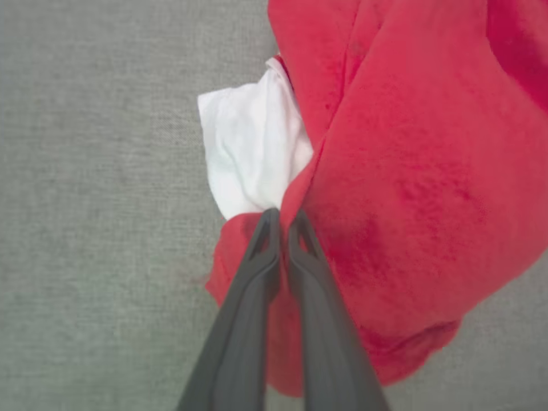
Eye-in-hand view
Can you tell how far the point at (162,385) is from the camera? In millimetres, please.
Answer: 119 mm
what is distance of the point at (58,320) to the camera
In millimetres, please.
Answer: 122 mm
Does the point at (206,295) appear closer to the camera than the point at (116,78) in this picture? (yes/no)
Answer: yes
